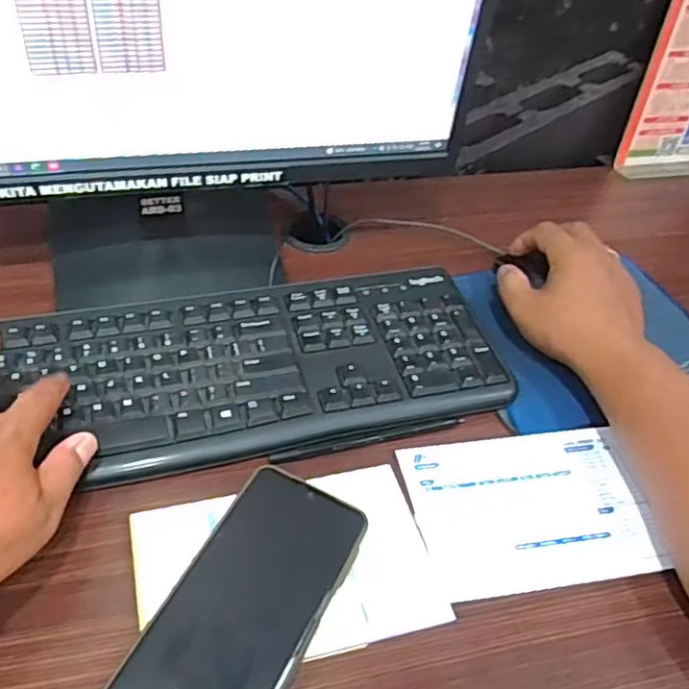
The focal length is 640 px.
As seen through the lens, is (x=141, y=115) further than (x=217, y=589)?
Yes

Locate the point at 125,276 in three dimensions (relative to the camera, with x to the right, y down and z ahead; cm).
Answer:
(-18.4, -5.6, 52.6)

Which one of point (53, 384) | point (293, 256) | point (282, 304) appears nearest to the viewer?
point (53, 384)

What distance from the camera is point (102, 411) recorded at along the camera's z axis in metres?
0.407

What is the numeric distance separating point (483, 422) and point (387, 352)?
0.281 feet

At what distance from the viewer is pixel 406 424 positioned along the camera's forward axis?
1.460ft

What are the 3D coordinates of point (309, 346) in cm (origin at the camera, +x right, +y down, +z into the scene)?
(-2.7, 0.3, 47.0)

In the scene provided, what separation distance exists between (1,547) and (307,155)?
14.61 inches

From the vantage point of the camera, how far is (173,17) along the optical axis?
0.510 m

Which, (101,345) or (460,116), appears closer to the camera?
(101,345)

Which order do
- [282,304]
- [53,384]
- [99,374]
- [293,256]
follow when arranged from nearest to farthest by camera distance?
1. [53,384]
2. [99,374]
3. [282,304]
4. [293,256]

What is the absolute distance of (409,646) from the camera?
33.9 cm

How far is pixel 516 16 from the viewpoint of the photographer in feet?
2.121

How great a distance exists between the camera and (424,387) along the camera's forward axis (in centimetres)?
45.4

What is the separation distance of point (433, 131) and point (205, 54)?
197 mm

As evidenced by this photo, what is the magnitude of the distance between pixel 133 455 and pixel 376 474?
6.16 inches

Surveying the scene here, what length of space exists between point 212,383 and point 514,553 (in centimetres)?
22.4

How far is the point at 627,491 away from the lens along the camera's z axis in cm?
42.8

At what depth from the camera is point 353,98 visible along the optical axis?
0.551 m

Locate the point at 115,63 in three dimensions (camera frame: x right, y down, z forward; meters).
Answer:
(-0.157, -0.189, 0.439)

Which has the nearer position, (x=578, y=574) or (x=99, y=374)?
(x=578, y=574)

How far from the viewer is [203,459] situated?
40.1 cm

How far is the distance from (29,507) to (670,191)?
78.4 centimetres
